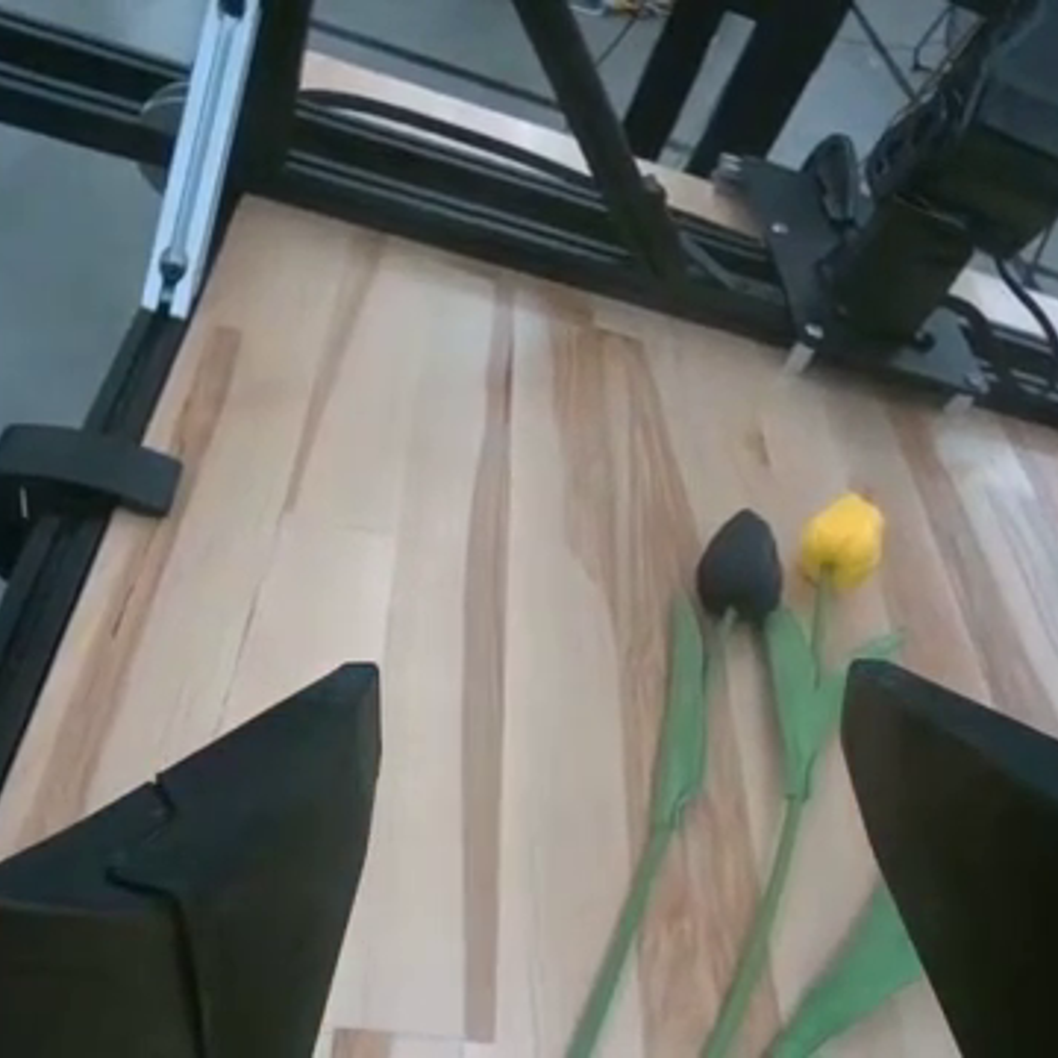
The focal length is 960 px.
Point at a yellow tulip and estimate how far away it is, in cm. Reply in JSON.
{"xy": [844, 539], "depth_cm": 40.1}
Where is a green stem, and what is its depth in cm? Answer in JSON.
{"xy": [750, 959], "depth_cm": 29.6}
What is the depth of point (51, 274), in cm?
159.3
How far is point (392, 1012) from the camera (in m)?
0.25
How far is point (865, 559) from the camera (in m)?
0.40
